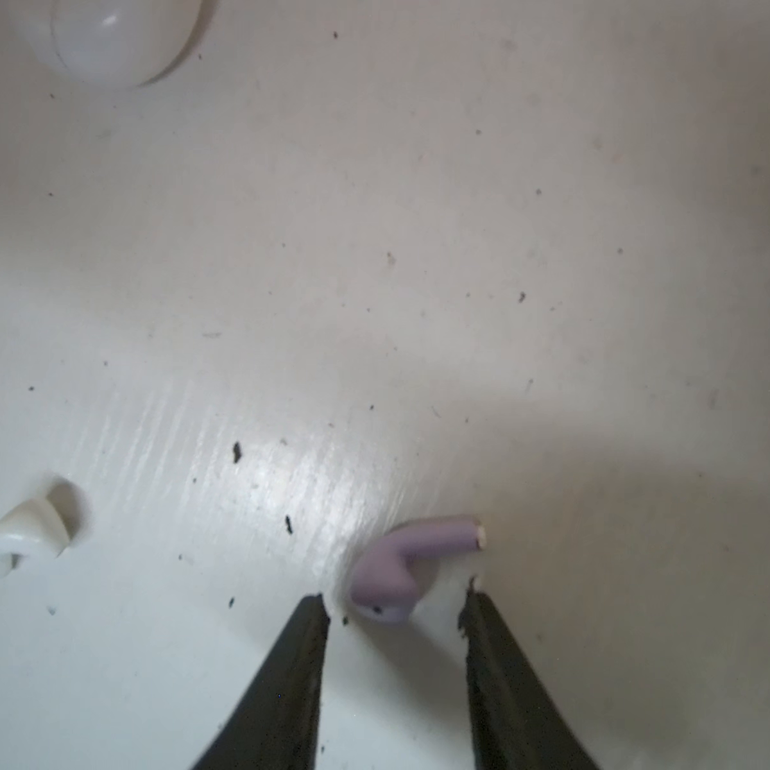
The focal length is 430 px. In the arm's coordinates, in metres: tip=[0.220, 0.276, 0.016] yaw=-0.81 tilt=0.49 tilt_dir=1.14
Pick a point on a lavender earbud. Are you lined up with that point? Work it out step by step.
Lavender earbud: pixel (396, 566)
Spot straight below the gripper: (392, 608)
Offset right in the picture ≈ 0.001 m
Offset up in the picture ≈ 0.009 m
Picture right, in the arm's axes = (cos(yaw), sin(yaw)) = (cos(-0.81), sin(-0.81)) = (0.689, -0.724)
Picture up, in the arm's axes = (-sin(yaw), cos(yaw)) = (0.724, 0.689)
Move = offset right × picture right + offset up × picture up = 0.001 × (0.689, -0.724) + 0.009 × (0.724, 0.689) = (0.007, 0.005) m
Goal = tip + move = (0.220, 0.276) + (0.007, 0.005) = (0.227, 0.281) m
Length of the move = √(0.007² + 0.005²) = 0.009 m
Lined up (within 0.02 m)? 0.009 < 0.02, so yes
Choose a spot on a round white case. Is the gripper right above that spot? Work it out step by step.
Round white case: pixel (109, 33)
Spot straight below the gripper: (392, 608)
Offset right in the picture ≈ -0.057 m
Offset up in the picture ≈ 0.118 m
Picture right, in the arm's axes = (cos(yaw), sin(yaw)) = (cos(-0.81), sin(-0.81)) = (0.689, -0.724)
Picture up, in the arm's axes = (-sin(yaw), cos(yaw)) = (0.724, 0.689)
Move = offset right × picture right + offset up × picture up = -0.057 × (0.689, -0.724) + 0.118 × (0.724, 0.689) = (0.046, 0.123) m
Goal = tip + move = (0.220, 0.276) + (0.046, 0.123) = (0.266, 0.399) m
Length of the move = √(0.046² + 0.123²) = 0.131 m
Lined up (within 0.02 m)? 0.131 ≥ 0.02, so no
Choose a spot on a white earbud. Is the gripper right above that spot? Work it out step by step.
White earbud: pixel (29, 533)
Spot straight below the gripper: (392, 608)
Offset right in the picture ≈ -0.092 m
Offset up in the picture ≈ 0.013 m
Picture right, in the arm's axes = (cos(yaw), sin(yaw)) = (cos(-0.81), sin(-0.81)) = (0.689, -0.724)
Picture up, in the arm's axes = (-sin(yaw), cos(yaw)) = (0.724, 0.689)
Move = offset right × picture right + offset up × picture up = -0.092 × (0.689, -0.724) + 0.013 × (0.724, 0.689) = (-0.054, 0.076) m
Goal = tip + move = (0.220, 0.276) + (-0.054, 0.076) = (0.166, 0.352) m
Length of the move = √((-0.054)² + 0.076²) = 0.093 m
Lined up (within 0.02 m)? 0.093 ≥ 0.02, so no
